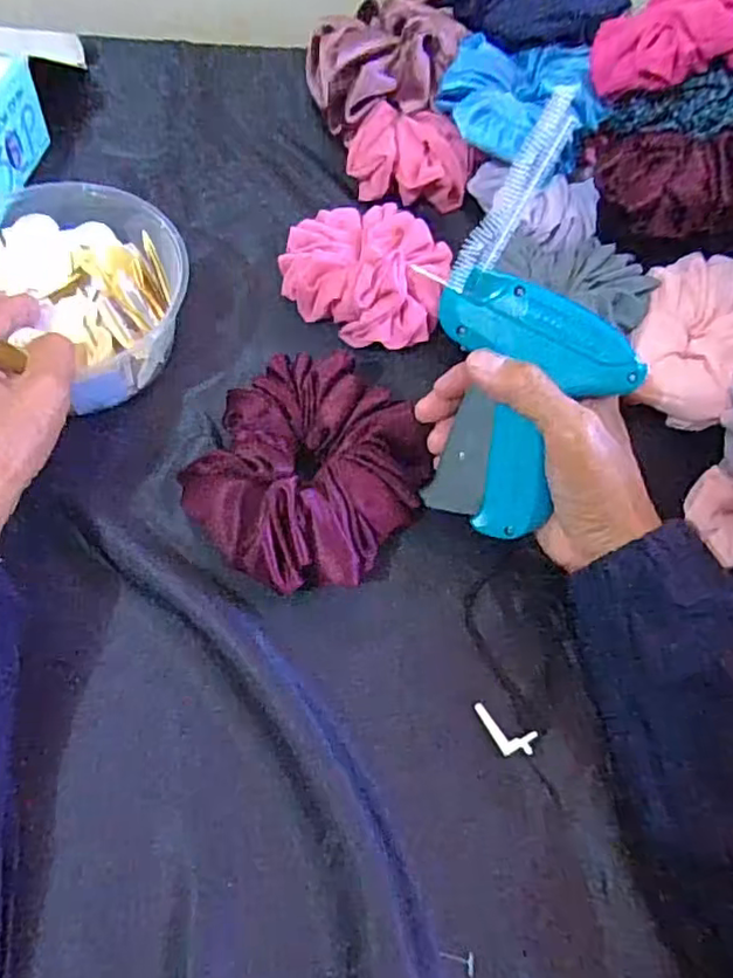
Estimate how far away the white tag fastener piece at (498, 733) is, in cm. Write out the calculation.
Edge pixels: (473, 707), (537, 740)
Real span ≈ 3.4 cm
Span in the image = sqrt((537 - 473)^2 + (740 - 707)^2) = 72 px
Focal length ≈ 690 px
Distance = focal length * real span / span in the image = 690 * 3.4 / 72 = 32.6 cm
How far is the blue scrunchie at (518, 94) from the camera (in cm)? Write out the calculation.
Edge pixels: (434, 104), (602, 104)
Real span ≈ 11.5 cm
Span in the image = 602 - 434 = 168 px
Distance = focal length * real span / span in the image = 690 * 11.5 / 168 = 47.2 cm
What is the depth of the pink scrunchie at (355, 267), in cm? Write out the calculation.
Edge pixels: (278, 267), (450, 267)
Real span ≈ 11.0 cm
Span in the image = 450 - 278 = 172 px
Distance = focal length * real span / span in the image = 690 * 11.0 / 172 = 44.1 cm
